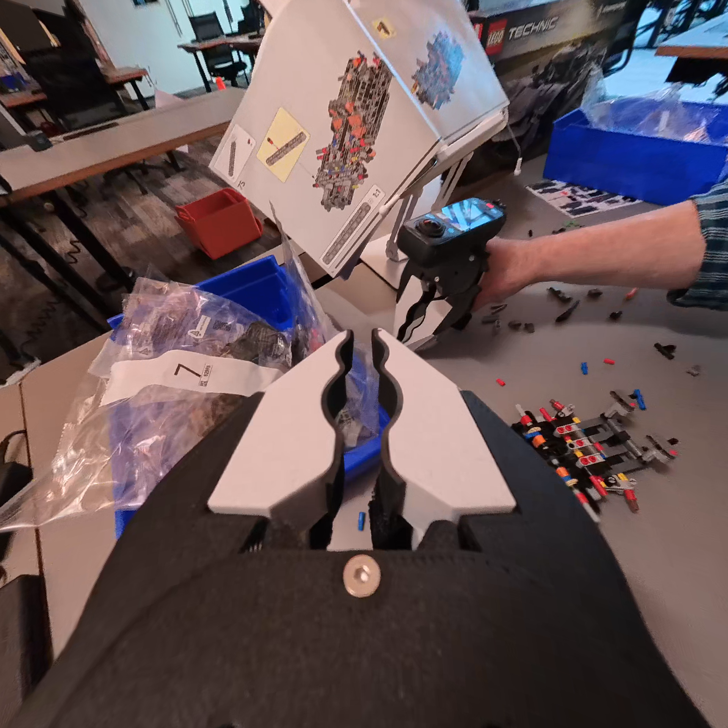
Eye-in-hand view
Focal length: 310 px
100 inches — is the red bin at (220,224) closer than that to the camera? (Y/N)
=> Y.
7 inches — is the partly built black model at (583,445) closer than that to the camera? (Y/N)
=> N.
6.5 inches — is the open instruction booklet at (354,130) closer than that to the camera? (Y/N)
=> N.
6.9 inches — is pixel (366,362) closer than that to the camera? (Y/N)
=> N.
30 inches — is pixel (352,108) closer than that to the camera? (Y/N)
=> Y.
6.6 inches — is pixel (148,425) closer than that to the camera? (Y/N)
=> N.
